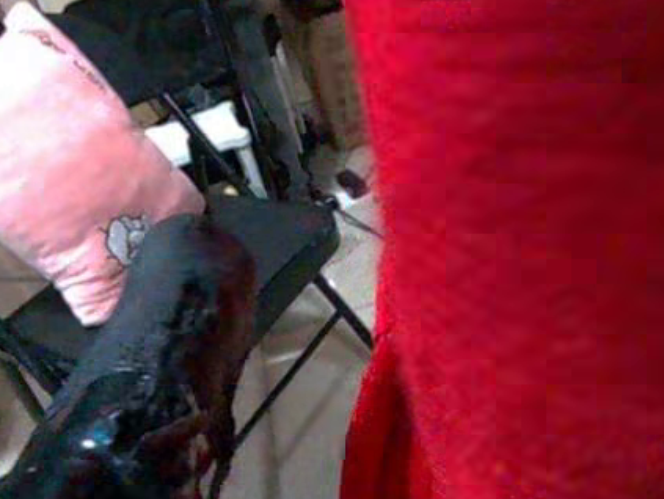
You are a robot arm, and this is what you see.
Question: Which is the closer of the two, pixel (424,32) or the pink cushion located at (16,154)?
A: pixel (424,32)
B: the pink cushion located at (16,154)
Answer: A

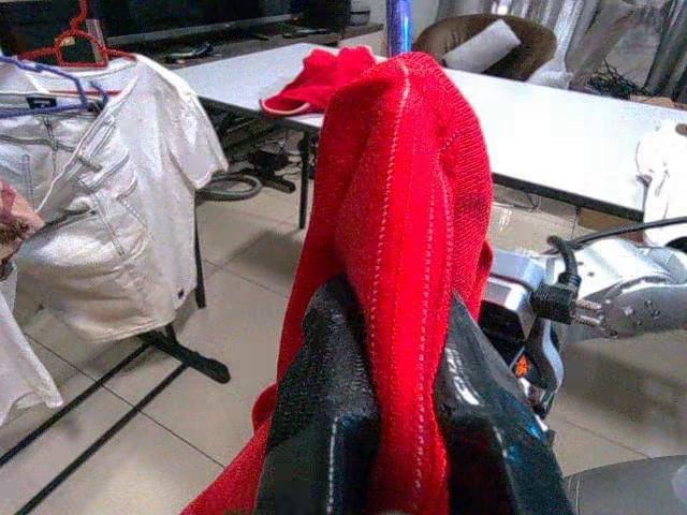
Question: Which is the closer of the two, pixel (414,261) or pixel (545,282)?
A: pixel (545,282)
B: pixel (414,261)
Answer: B

